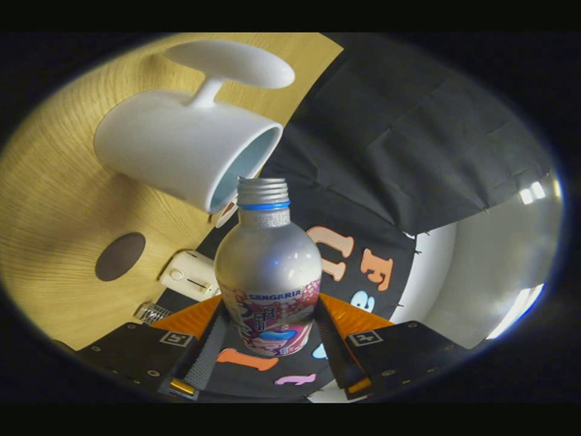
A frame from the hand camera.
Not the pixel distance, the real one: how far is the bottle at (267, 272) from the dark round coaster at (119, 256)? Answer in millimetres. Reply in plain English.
Around 191 millimetres, point to point.

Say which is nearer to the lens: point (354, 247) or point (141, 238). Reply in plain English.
Point (141, 238), I think.

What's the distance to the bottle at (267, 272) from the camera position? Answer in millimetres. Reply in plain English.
Somewhere near 93 millimetres.

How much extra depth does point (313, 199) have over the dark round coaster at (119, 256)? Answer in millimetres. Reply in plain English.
It's 854 millimetres deeper.

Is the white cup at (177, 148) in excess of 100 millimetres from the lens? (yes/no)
no

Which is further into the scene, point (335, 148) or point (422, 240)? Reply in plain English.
I'd go with point (422, 240).

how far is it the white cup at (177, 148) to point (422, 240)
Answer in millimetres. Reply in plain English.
My estimate is 1867 millimetres.

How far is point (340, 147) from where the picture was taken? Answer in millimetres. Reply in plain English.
Roughly 789 millimetres from the viewpoint.

